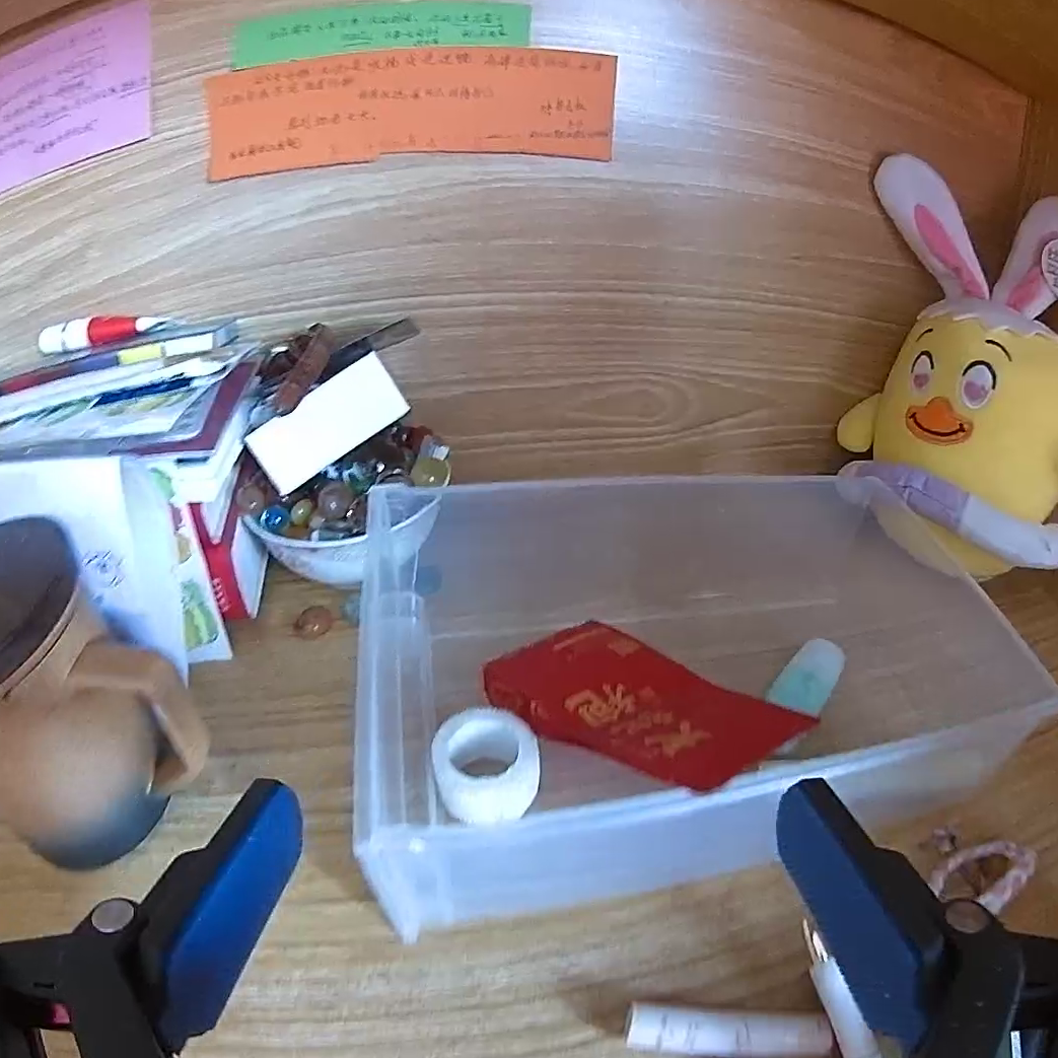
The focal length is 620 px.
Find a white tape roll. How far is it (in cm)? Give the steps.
Location: (486, 766)
Endpoints: (433, 771), (540, 759)
Span in the image = √((540 − 433)² + (771 − 759)²) = 108 px
True span ≈ 3.8 cm
Depth = focal length × true span / span in the image = 620 × 3.8 / 108 = 21.8 cm
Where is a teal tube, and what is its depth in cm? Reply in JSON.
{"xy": [807, 675], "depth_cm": 26.3}
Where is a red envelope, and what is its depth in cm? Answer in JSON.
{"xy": [643, 705], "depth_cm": 21.2}
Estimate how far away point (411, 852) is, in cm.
14.2
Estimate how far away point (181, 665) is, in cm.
25.0
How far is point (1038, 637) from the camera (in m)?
0.314
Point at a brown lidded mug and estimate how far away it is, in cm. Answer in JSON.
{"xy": [34, 690], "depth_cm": 14.0}
